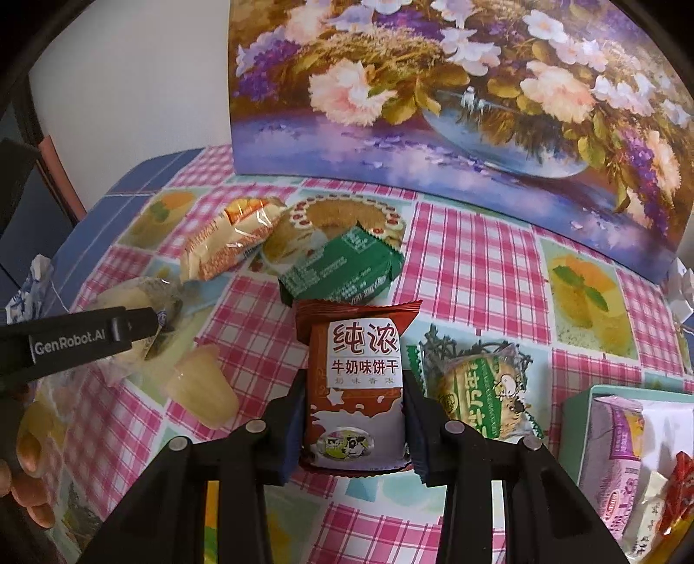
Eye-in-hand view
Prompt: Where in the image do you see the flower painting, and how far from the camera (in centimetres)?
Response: (434, 109), 18.4 centimetres

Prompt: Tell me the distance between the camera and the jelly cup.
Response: 12.2 centimetres.

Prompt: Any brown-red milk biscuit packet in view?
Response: Yes.

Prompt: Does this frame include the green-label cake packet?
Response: Yes.

